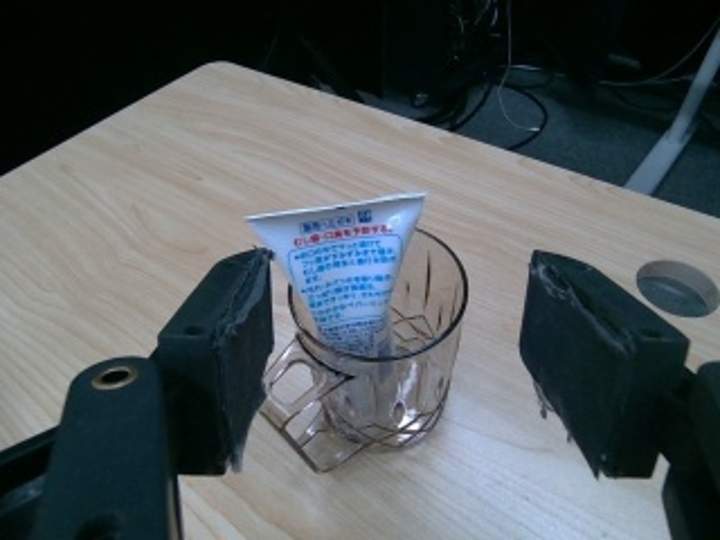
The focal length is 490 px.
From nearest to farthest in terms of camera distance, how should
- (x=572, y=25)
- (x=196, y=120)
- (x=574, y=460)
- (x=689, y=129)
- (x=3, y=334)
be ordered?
1. (x=574, y=460)
2. (x=3, y=334)
3. (x=196, y=120)
4. (x=689, y=129)
5. (x=572, y=25)

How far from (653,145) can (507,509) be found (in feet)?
5.078

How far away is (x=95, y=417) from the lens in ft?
0.197

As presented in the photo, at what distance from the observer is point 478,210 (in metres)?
0.385

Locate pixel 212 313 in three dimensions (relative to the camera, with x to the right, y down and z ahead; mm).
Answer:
(-24, 7, 78)

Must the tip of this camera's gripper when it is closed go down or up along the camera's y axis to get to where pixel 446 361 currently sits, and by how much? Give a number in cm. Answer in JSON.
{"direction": "down", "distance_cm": 3.1}

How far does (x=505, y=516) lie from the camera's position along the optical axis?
236 mm

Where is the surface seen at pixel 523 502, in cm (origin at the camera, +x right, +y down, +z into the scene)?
(8.1, 11.5, 24.0)

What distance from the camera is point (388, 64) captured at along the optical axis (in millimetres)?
1571

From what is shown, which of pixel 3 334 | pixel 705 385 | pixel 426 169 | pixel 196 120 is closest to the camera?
pixel 705 385

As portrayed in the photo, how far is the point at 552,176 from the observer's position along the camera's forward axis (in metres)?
0.406

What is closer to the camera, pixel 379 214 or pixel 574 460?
pixel 379 214

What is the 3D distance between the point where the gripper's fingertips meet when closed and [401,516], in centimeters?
17.0

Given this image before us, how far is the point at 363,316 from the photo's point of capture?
7.34 inches

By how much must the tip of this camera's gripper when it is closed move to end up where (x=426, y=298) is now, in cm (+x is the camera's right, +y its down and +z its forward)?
(2.6, 0.6, 14.0)

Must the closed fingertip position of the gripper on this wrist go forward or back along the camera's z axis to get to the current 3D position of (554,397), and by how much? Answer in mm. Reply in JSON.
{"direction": "back", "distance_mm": 21}

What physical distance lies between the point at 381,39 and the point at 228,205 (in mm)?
1346

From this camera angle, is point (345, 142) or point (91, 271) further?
point (345, 142)

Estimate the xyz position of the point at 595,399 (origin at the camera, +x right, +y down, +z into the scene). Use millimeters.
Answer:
(38, 21, 78)

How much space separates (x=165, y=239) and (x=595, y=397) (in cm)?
36.6

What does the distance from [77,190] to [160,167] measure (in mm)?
75

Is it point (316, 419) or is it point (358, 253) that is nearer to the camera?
point (358, 253)

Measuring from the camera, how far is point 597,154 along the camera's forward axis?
1.447m

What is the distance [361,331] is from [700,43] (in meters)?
1.804

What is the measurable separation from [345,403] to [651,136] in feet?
5.328

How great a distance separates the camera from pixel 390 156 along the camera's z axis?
44.0 centimetres

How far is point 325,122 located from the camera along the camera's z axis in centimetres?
48.6
